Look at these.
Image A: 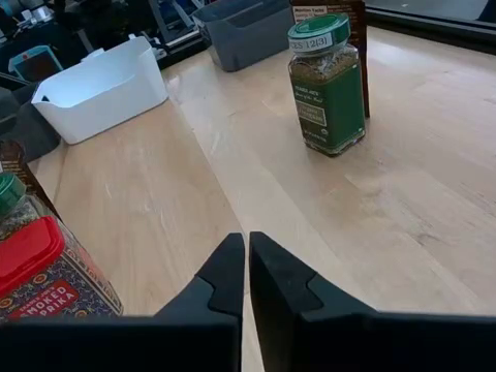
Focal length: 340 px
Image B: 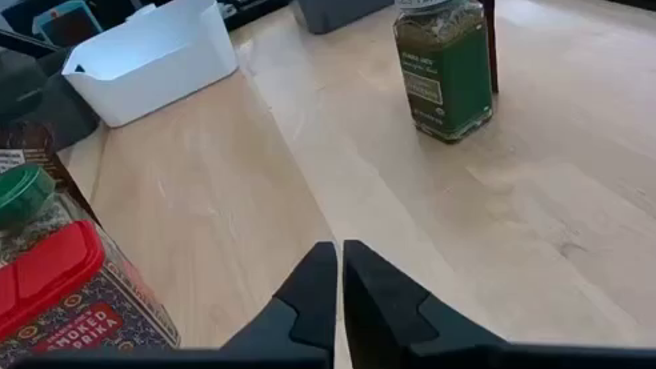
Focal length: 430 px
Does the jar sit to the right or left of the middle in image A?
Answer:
Right
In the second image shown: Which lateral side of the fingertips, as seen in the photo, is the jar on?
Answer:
Right
